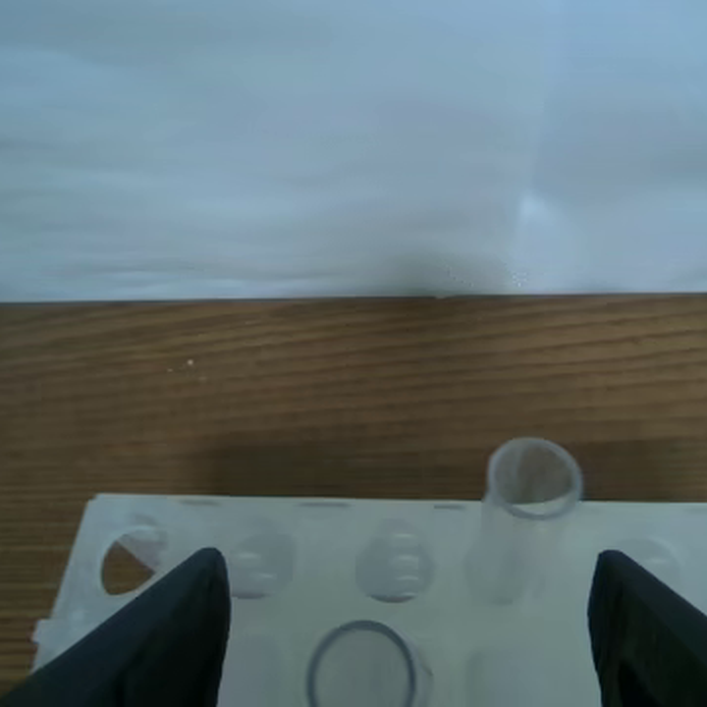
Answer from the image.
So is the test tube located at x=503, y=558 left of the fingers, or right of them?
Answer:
right
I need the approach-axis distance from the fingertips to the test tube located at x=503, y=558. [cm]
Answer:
4.0 centimetres
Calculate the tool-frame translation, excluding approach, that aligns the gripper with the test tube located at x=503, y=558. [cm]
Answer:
2.1 centimetres right / 3.2 centimetres down
